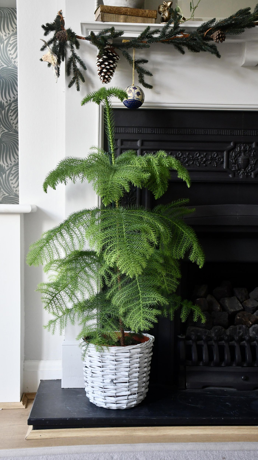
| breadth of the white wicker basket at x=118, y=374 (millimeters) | 224 |
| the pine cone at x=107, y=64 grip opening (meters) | 0.063 |
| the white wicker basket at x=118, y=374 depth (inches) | 57.4 |
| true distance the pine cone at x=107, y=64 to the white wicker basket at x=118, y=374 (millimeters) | 948 |
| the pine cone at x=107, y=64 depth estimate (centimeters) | 151.5 |
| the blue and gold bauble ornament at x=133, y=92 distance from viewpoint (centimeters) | 151.2 |
